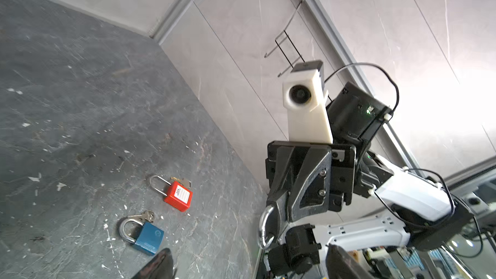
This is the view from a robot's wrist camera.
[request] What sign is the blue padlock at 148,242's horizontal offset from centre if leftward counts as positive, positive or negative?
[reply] positive
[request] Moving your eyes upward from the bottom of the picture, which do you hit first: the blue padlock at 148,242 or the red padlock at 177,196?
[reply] the blue padlock
